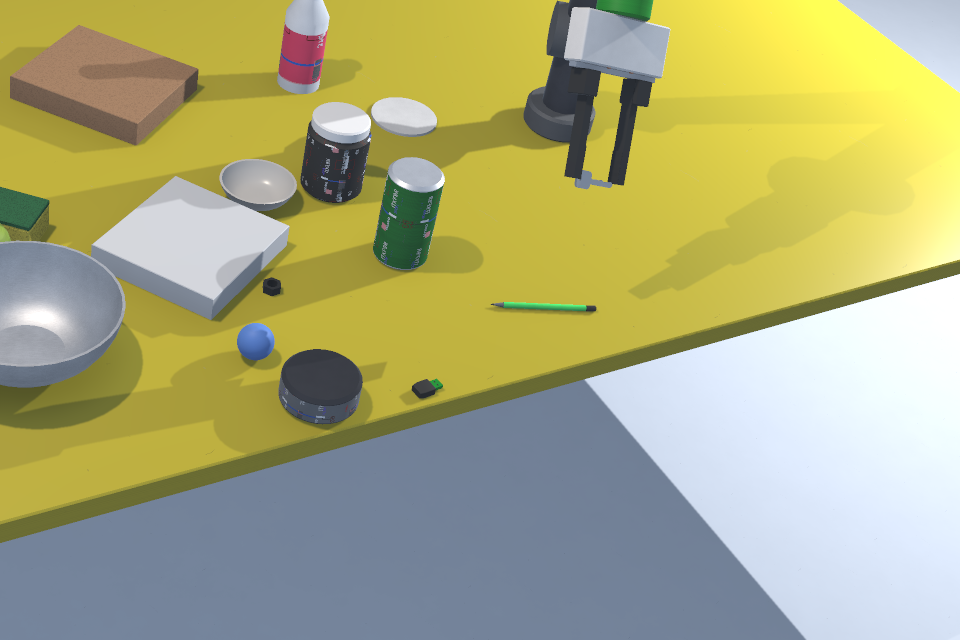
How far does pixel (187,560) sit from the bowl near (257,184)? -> around 0.66m
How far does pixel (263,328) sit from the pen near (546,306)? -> around 0.36m
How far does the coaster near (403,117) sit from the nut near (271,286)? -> around 0.42m
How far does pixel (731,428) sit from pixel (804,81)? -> around 0.66m
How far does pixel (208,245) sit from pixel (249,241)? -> around 0.05m
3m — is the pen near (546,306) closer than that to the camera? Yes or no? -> yes
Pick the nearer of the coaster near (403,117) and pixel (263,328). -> pixel (263,328)
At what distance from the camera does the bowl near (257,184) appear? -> around 1.79m
